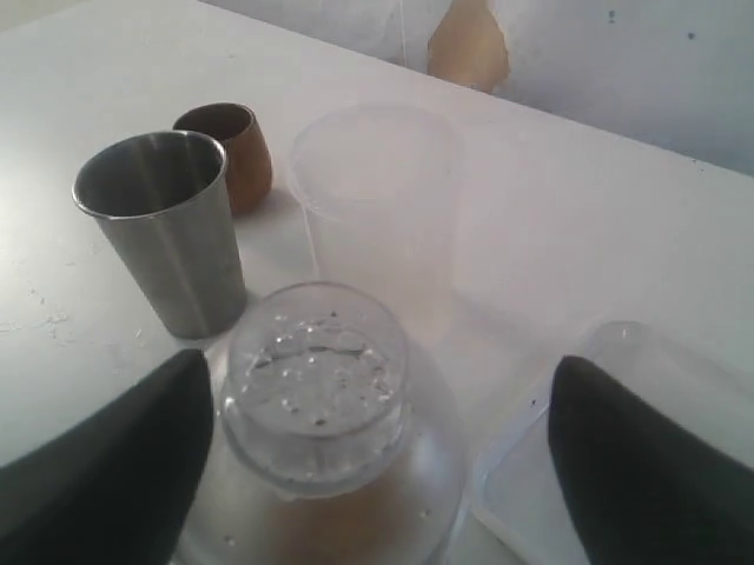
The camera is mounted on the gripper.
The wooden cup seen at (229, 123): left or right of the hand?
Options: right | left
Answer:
left
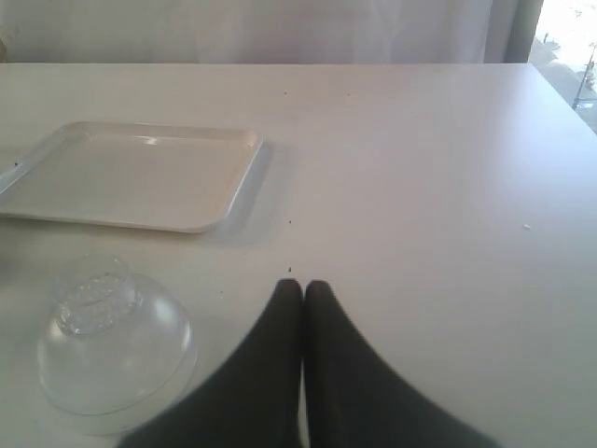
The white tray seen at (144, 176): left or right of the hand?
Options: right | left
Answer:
left
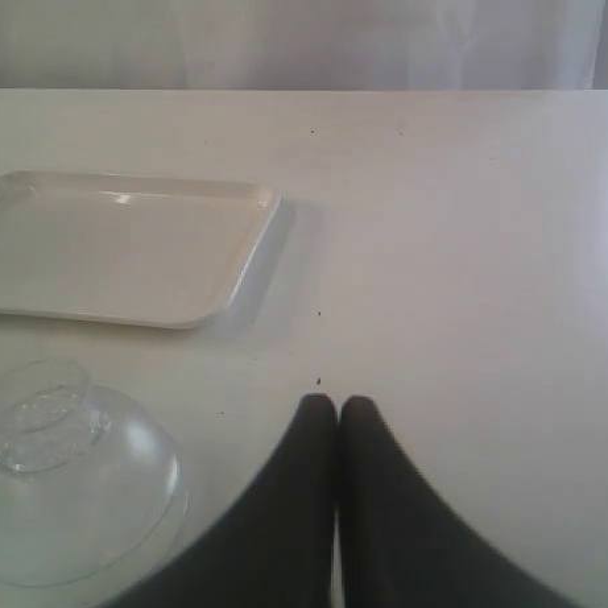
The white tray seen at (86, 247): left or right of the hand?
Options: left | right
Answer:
left
